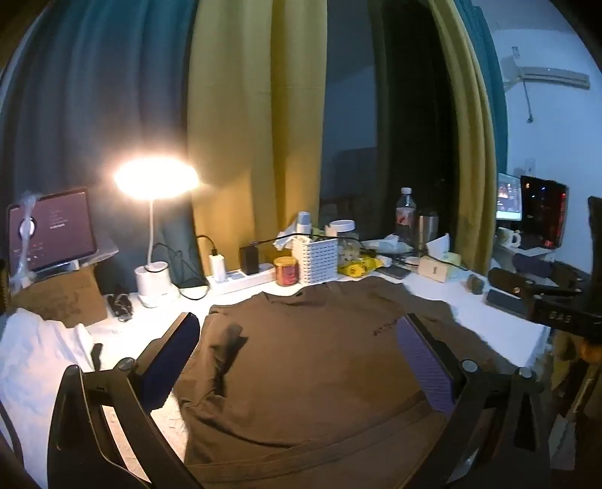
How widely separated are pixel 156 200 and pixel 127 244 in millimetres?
132

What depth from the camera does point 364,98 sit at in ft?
3.048

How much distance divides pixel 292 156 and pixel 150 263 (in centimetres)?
43.9

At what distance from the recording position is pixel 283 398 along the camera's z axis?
0.840ft

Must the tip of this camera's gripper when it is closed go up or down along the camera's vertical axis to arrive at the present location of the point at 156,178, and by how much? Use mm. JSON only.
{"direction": "up", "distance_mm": 157}

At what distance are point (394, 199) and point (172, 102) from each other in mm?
1048

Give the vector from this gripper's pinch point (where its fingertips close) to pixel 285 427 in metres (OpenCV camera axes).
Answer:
(-0.017, 0.176, 0.082)

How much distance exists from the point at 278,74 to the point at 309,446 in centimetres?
71.9

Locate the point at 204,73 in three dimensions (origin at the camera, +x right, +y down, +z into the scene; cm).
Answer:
(-21.1, -38.8, 37.4)

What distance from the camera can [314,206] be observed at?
0.591 m

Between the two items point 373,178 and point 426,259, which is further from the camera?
point 373,178

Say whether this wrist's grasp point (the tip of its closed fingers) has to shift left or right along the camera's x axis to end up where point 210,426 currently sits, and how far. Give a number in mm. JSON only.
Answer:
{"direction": "left", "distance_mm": 105}

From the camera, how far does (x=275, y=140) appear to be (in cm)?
55.1

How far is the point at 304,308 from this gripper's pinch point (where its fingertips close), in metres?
0.350

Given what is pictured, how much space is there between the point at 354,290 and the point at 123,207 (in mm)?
569

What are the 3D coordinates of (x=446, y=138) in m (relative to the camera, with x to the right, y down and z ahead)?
(0.683, -0.510, 0.833)

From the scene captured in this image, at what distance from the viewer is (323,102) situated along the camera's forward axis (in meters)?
0.473

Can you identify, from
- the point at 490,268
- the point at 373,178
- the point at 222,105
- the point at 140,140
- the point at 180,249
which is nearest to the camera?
the point at 140,140

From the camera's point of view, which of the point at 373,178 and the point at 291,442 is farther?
the point at 373,178

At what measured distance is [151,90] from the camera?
0.328m

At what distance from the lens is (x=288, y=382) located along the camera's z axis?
0.931 feet

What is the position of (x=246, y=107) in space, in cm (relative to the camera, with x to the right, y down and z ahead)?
(-11.5, -30.3, 42.5)

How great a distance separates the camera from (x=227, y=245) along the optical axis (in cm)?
56.5

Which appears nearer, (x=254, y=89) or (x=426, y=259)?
(x=254, y=89)

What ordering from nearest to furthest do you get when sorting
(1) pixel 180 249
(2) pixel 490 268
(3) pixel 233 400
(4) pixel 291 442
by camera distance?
1. (4) pixel 291 442
2. (3) pixel 233 400
3. (1) pixel 180 249
4. (2) pixel 490 268

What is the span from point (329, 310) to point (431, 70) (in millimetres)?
1214

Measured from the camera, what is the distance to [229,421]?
21.1 centimetres
